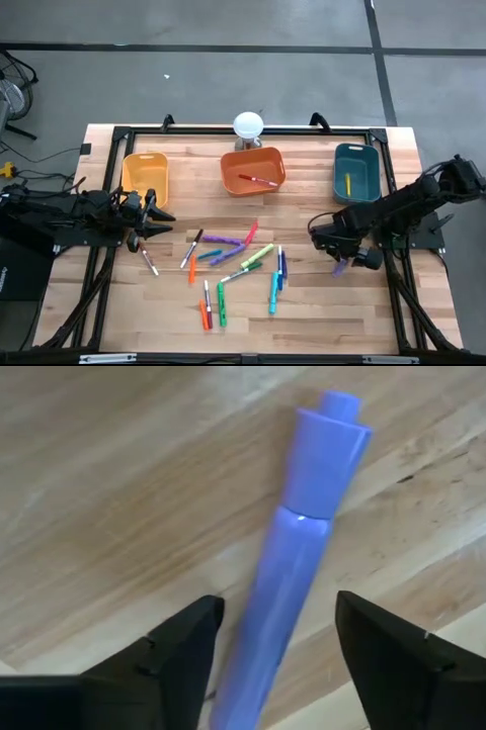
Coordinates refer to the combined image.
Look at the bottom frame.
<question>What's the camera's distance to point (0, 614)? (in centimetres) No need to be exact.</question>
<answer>8 centimetres</answer>
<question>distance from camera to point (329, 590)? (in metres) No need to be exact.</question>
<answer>0.11 metres</answer>
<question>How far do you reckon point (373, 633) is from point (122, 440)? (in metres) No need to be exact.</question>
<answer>0.07 metres</answer>
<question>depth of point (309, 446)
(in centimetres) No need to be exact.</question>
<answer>8 centimetres</answer>
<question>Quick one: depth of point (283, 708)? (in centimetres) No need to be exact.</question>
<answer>13 centimetres</answer>
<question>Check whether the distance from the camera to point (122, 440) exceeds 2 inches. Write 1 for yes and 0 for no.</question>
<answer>1</answer>
